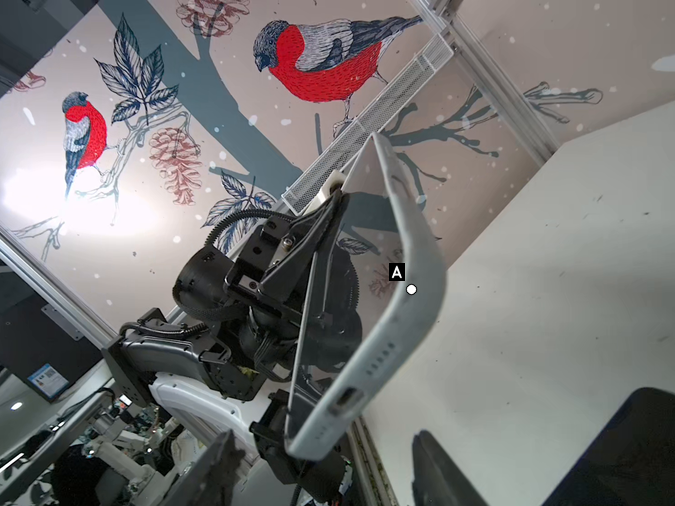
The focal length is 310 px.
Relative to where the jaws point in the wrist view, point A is 0.056 m up.
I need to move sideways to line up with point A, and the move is 0.019 m right.
